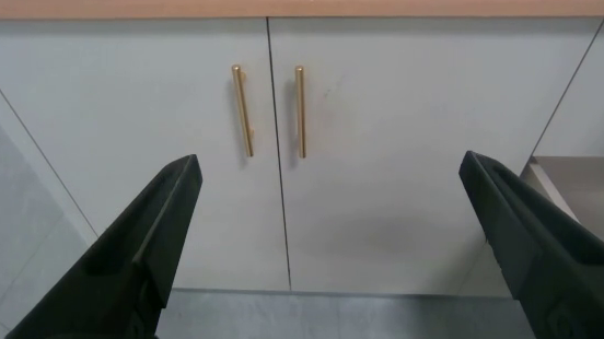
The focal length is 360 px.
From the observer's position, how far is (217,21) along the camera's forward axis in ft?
1.391

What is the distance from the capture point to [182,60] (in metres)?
0.459

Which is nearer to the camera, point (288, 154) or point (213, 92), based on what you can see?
point (213, 92)

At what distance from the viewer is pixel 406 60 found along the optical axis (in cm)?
45.3

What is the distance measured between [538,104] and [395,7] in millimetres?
258

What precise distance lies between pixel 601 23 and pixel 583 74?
0.220ft

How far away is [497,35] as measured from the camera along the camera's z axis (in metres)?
0.427

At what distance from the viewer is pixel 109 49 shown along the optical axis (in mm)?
451

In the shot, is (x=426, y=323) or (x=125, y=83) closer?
(x=125, y=83)

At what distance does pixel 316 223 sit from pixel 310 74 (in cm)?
30.3

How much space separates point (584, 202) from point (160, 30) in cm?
81.7

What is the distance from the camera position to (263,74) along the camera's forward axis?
1.539 ft

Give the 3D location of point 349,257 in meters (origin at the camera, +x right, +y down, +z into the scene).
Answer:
(0.099, 0.184, 0.741)

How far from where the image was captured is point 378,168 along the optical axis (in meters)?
0.577

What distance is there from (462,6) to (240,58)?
266 mm

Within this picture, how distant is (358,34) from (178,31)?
215 millimetres

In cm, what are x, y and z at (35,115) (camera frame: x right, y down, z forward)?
(-39.0, -7.9, 52.4)

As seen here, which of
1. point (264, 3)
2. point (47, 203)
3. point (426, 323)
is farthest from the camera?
point (426, 323)

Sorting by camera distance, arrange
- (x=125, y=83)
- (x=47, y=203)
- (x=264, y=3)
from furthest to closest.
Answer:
(x=47, y=203) > (x=125, y=83) > (x=264, y=3)

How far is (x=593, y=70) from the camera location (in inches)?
17.92

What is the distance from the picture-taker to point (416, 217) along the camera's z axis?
654 millimetres

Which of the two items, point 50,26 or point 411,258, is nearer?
point 50,26

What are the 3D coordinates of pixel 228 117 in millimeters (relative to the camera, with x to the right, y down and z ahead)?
(-106, -74, 516)
